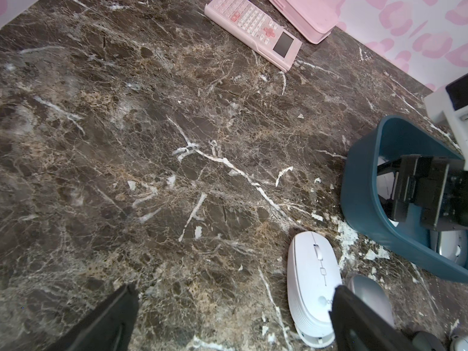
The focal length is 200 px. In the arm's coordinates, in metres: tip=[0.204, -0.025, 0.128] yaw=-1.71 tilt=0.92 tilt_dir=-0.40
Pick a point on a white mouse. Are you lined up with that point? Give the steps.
White mouse: at (314, 278)
Going straight down, the gripper lands at: (193, 283)
Offset right in the picture ≈ 0.121 m
Offset up in the picture ≈ 0.004 m
Picture right, in the arm's axes = (cos(yaw), sin(yaw)) = (cos(-1.71), sin(-1.71)) = (-0.139, -0.990)
Picture up, in the arm's axes = (-sin(yaw), cos(yaw)) = (0.990, -0.139)
Move = offset right × picture right + offset up × picture up = 0.121 × (-0.139, -0.990) + 0.004 × (0.990, -0.139) = (-0.013, -0.120) m
Target = tip + move = (0.204, -0.025) + (-0.013, -0.120) = (0.191, -0.145) m
Distance to move = √((-0.013)² + (-0.120)²) = 0.121 m
Lined up (within 0.02 m)? 0.121 ≥ 0.02, so no
